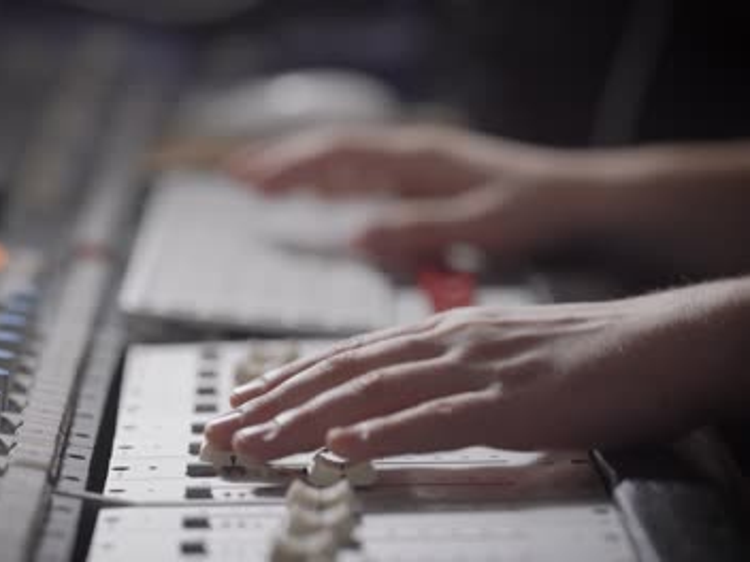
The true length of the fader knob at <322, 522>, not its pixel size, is 22mm.
